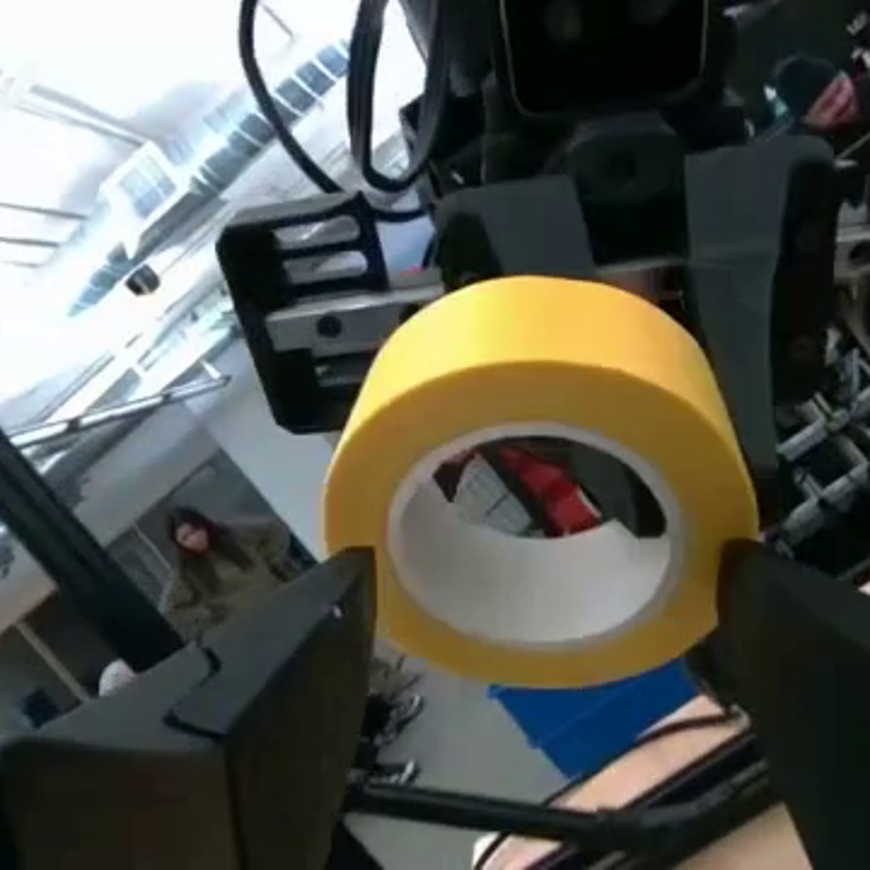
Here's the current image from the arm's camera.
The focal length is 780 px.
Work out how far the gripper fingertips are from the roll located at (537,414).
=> 2.5 cm
